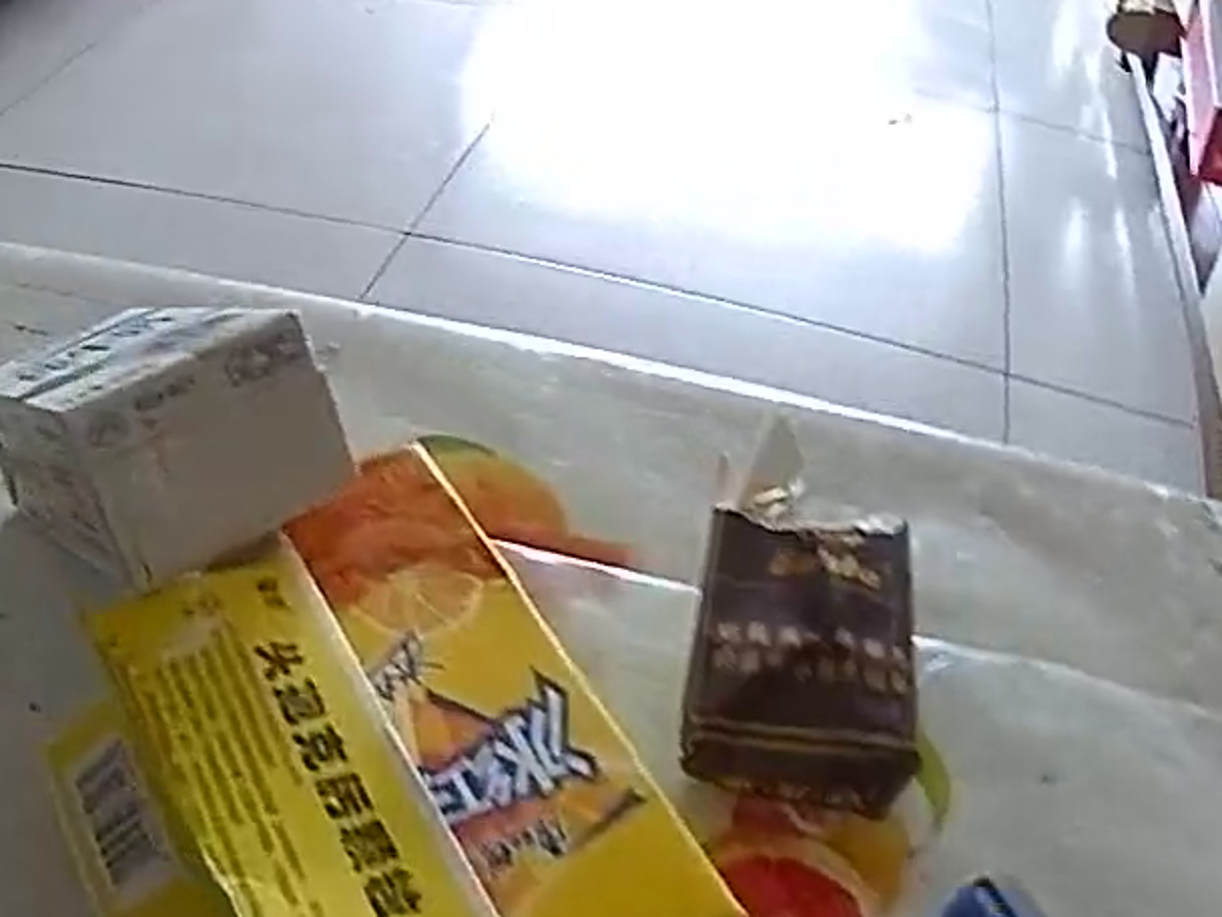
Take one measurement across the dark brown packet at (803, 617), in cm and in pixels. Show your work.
Actual size ≈ 4.7 cm
Opposite edges: (699, 602), (916, 634)
Apparent size = √((916 - 699)² + (634 - 602)²) = 219 px
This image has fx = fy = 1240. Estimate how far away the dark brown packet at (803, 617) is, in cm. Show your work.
Depth = focal length × actual size / apparent size = 1240 × 4.7 / 219 = 26.6 cm
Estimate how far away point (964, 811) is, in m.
0.247
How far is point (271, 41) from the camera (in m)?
1.529
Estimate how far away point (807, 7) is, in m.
1.643
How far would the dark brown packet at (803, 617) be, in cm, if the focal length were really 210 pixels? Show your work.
Depth = focal length × actual size / apparent size = 210 × 4.7 / 219 = 4.5 cm
